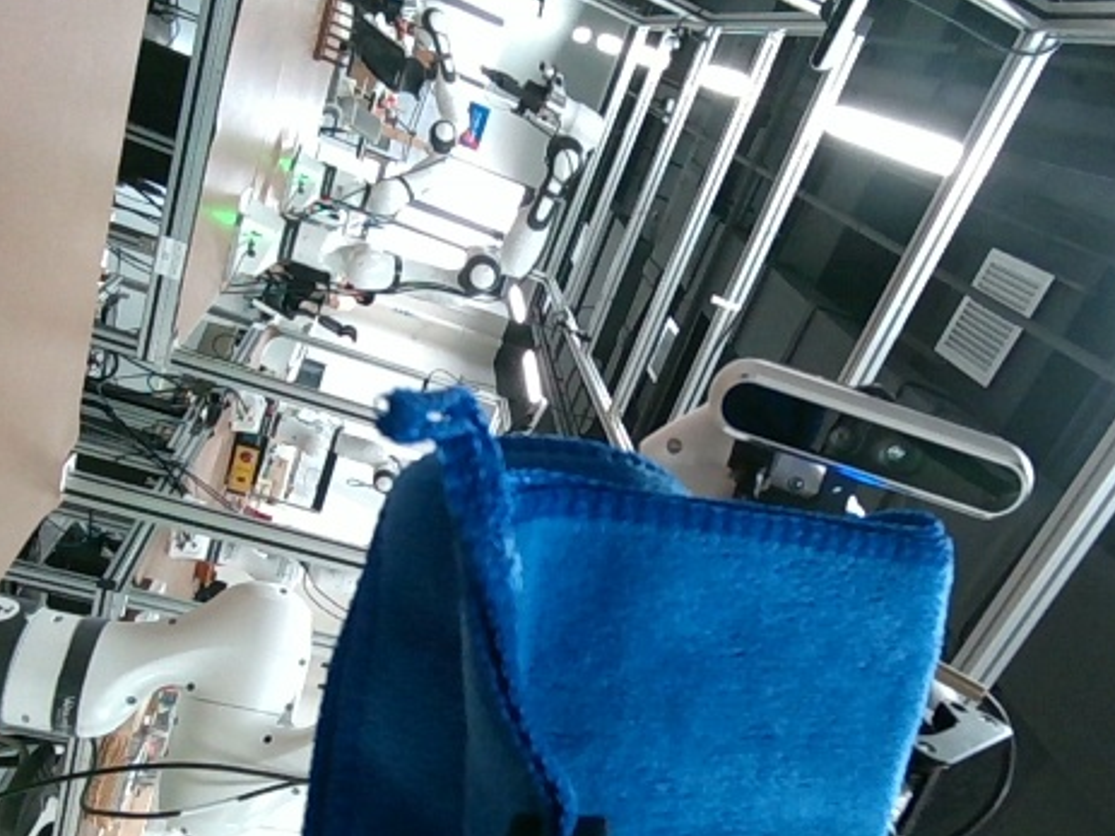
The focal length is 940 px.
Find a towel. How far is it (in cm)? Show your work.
Pixel: (680, 690)
Opposite edges: (334, 661), (901, 773)
Apparent span = √((901 − 334)² + (773 − 661)²) = 578 px
Real span ≈ 11.7 cm
Depth = focal length × real span / apparent span = 940 × 11.7 / 578 = 19.0 cm
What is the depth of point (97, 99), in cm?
111.5
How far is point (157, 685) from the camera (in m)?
0.88
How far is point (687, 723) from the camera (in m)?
0.18
